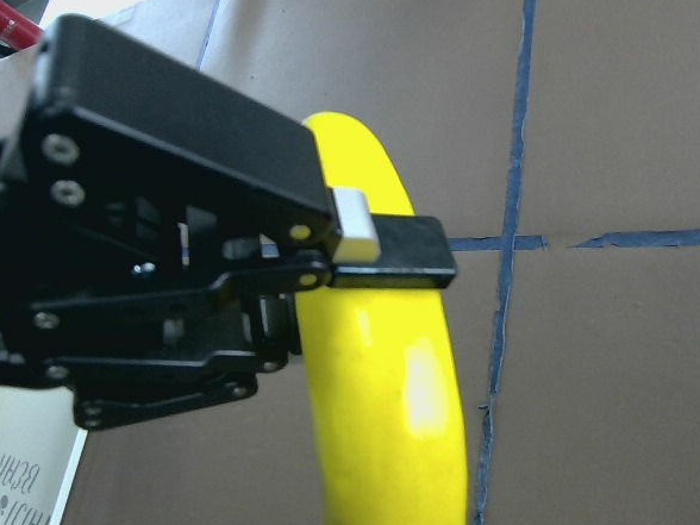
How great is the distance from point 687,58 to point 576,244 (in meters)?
0.142

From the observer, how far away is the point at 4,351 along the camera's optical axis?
5.27 inches

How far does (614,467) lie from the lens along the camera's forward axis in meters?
0.299

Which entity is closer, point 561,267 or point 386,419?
point 386,419

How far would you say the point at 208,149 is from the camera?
11.1 cm

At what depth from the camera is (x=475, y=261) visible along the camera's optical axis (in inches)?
15.12

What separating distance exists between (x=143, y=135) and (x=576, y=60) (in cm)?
37.9

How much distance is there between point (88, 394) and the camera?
0.154m

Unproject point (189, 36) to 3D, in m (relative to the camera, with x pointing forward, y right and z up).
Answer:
(0.697, -0.203, 0.286)

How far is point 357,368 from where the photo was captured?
138 mm

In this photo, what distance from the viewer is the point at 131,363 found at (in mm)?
146

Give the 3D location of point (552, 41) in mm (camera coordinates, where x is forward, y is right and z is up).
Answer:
(414, 153, 167)

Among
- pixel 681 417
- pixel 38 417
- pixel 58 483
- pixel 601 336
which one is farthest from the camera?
pixel 38 417

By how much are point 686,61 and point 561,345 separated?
0.669 feet

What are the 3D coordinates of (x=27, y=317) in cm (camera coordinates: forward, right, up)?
(12.8, -7.5, -1.3)

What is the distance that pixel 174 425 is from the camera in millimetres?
480

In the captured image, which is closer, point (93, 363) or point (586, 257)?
point (93, 363)

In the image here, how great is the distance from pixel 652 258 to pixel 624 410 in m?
0.091

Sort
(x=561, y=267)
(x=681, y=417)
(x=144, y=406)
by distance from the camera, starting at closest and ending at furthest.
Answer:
(x=144, y=406), (x=681, y=417), (x=561, y=267)

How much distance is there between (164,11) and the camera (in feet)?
2.485

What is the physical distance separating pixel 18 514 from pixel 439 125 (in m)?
0.548

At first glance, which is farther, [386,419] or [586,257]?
[586,257]

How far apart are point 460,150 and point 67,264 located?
347mm
